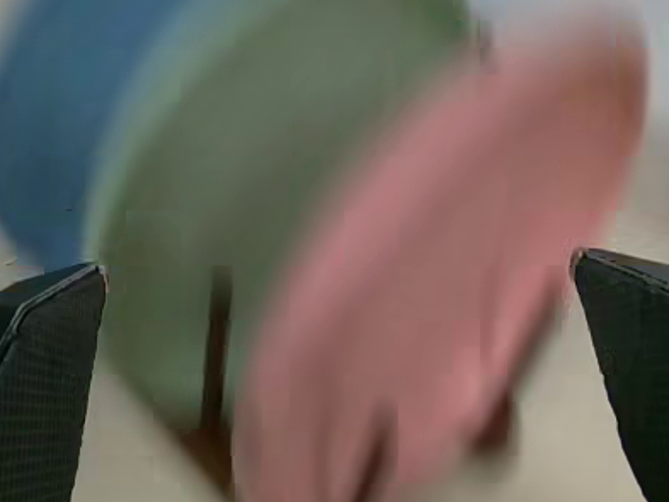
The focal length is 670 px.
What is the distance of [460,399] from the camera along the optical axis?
9.59 inches

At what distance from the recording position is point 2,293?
7.7 cm

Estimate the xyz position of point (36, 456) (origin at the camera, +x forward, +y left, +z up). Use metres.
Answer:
(0.071, 0.033, -0.023)

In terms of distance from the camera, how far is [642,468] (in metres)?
0.088

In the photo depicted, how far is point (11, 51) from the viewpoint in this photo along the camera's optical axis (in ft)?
0.800

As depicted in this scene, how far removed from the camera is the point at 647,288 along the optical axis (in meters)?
0.085

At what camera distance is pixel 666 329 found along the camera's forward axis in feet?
0.267

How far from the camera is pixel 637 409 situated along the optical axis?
8.9cm

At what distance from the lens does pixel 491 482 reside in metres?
0.277

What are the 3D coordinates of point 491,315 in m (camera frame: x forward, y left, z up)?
(0.234, -0.053, -0.022)

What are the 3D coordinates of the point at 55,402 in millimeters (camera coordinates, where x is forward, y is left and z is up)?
(77, 33, -18)

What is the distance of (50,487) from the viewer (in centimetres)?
7.6
